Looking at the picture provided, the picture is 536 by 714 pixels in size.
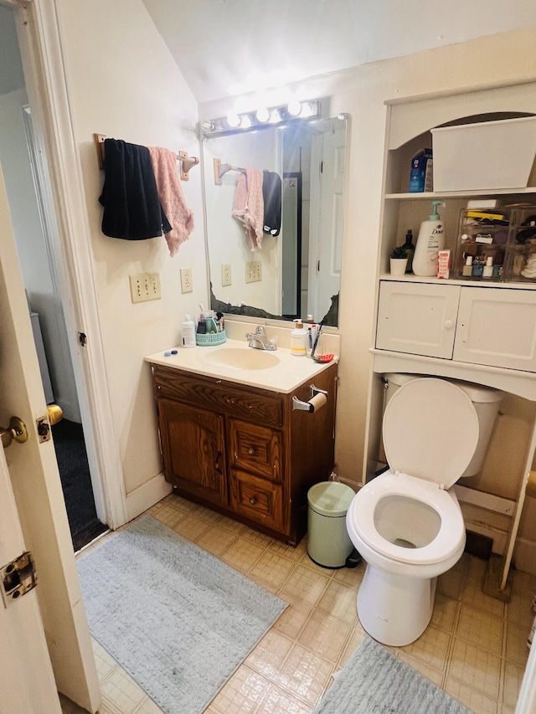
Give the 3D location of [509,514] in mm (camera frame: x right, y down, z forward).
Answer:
(1025, 668, 1734)

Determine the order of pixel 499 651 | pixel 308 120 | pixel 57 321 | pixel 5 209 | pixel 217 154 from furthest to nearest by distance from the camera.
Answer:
pixel 57 321
pixel 217 154
pixel 308 120
pixel 499 651
pixel 5 209

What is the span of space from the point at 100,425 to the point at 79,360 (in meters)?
0.31

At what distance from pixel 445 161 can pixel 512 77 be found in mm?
334

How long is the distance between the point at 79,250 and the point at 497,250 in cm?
156

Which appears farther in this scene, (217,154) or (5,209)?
(217,154)

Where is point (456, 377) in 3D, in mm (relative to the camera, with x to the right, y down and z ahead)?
(690, 73, 1495)

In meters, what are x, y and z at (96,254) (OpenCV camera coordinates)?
(-0.71, -0.42, 1.69)

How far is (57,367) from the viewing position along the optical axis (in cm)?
288

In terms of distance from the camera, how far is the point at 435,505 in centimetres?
150

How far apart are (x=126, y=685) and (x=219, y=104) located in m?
2.39

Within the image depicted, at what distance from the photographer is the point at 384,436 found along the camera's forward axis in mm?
1688

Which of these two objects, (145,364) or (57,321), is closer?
(145,364)

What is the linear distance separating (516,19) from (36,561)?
2.16 metres

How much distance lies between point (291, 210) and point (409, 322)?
82 cm

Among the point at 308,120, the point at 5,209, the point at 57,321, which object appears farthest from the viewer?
the point at 57,321

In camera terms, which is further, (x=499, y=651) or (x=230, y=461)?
(x=230, y=461)

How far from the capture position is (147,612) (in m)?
1.57

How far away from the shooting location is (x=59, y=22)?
1.42 meters

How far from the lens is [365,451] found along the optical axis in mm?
1759

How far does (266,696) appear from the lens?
4.23ft

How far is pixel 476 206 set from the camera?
55.7 inches

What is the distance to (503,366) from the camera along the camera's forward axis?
1.39 metres
